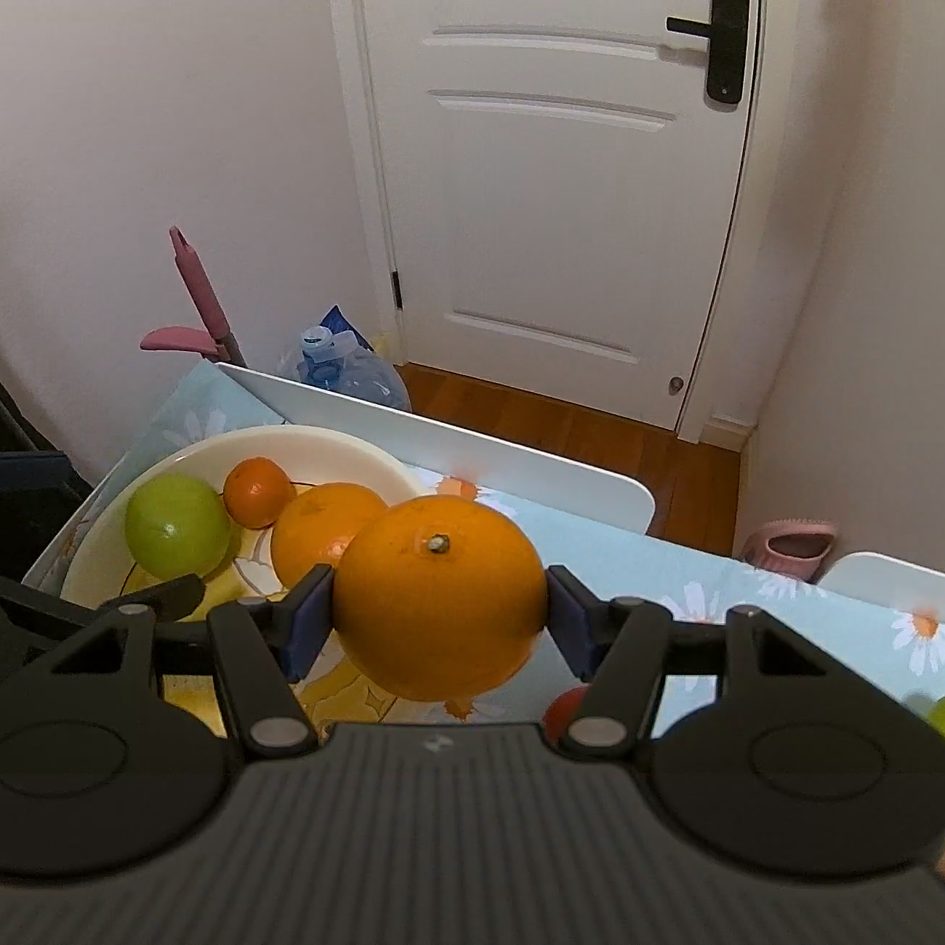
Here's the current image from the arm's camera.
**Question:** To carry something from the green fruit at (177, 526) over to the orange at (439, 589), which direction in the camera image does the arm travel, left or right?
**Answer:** Right.

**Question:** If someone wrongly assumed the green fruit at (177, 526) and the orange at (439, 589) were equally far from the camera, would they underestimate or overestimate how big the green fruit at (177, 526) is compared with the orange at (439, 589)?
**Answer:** Underestimate.

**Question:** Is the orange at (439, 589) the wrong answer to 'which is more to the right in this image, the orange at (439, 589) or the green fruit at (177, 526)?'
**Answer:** No.

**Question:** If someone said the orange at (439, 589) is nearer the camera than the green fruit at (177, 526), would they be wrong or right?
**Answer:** Right.

